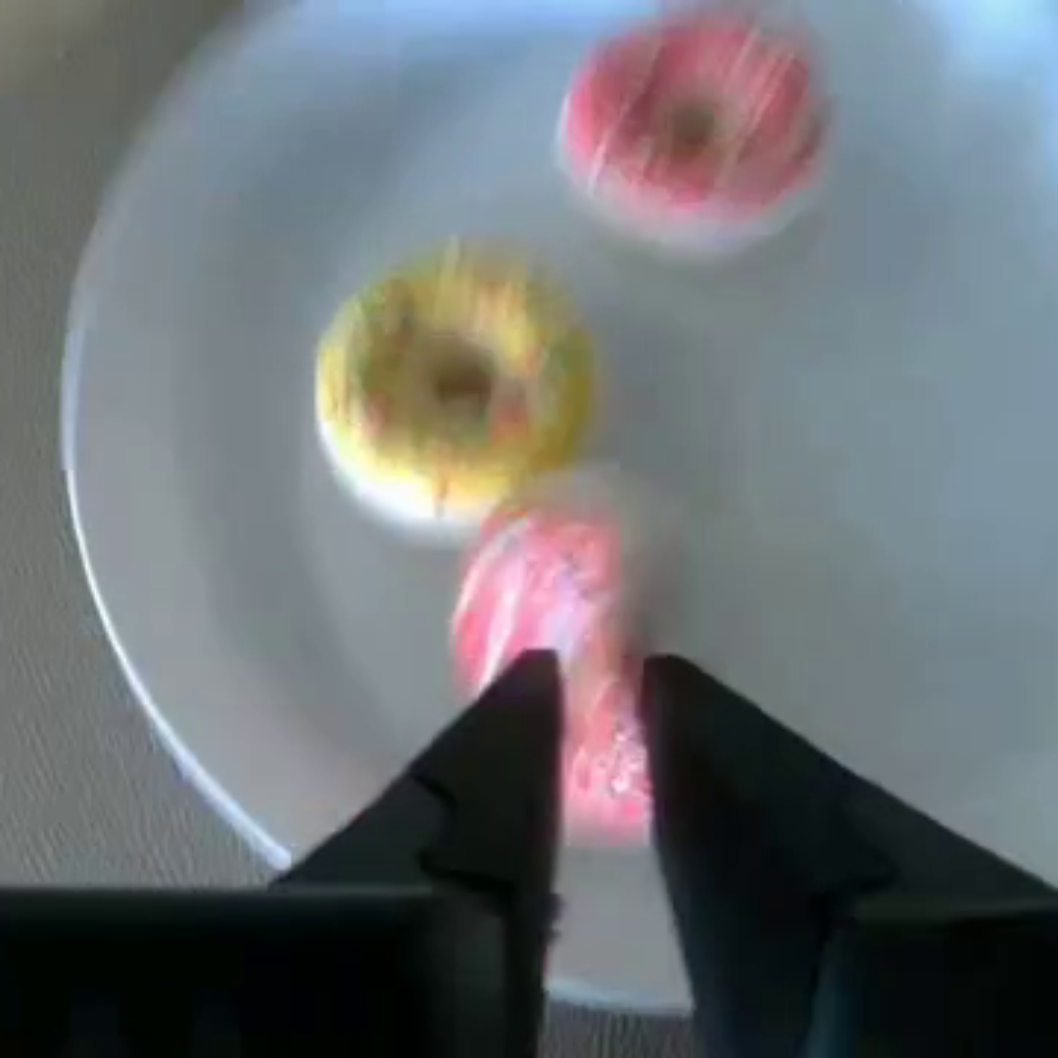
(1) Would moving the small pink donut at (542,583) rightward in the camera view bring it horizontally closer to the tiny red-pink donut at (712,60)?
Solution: Yes.
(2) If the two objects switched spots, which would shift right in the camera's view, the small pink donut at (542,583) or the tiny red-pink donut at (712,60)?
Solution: The small pink donut.
